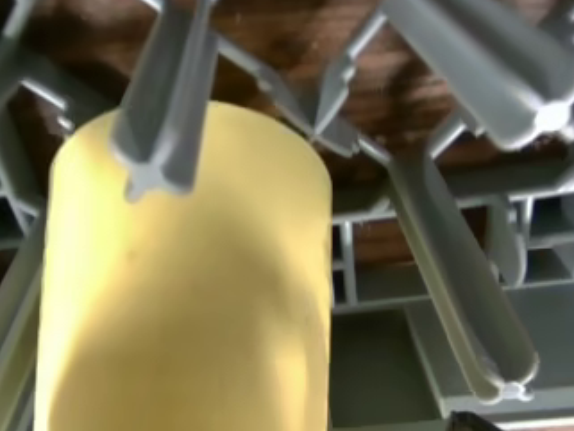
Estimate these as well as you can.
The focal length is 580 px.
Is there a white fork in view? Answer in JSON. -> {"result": false}
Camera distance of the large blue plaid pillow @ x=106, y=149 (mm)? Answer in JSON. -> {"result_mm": null}
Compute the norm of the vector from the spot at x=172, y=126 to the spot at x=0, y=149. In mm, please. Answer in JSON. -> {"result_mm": 97}
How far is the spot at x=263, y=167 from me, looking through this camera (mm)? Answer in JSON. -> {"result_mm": 125}
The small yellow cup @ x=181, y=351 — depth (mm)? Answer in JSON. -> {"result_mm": 105}
